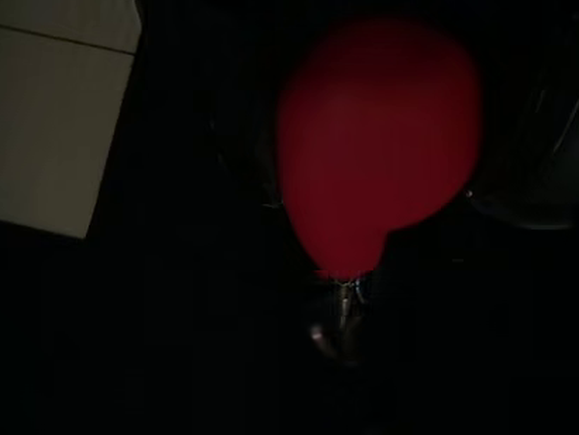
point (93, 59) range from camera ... 79.5 cm
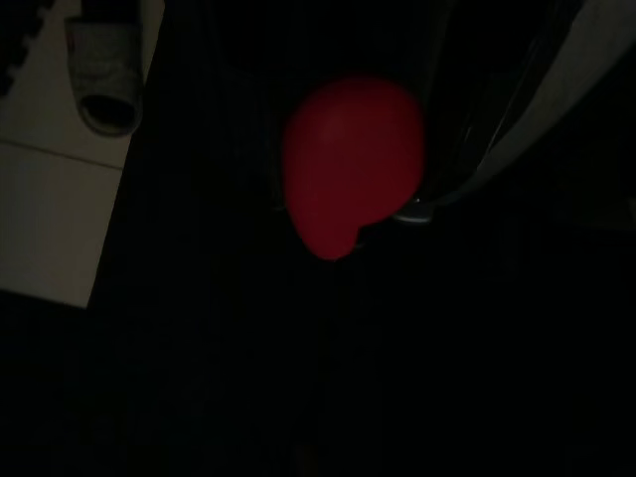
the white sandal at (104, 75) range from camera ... 67.7 cm
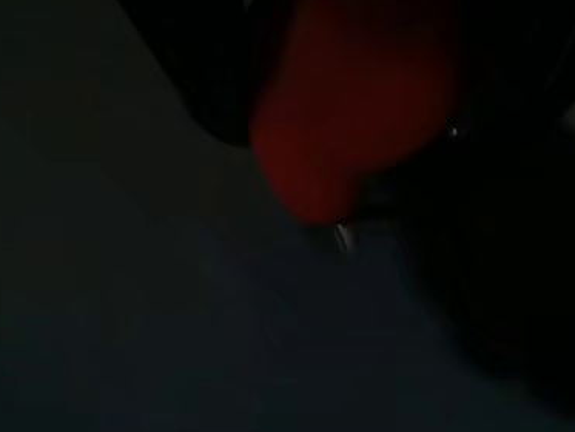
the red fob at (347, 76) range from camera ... 8.1 cm
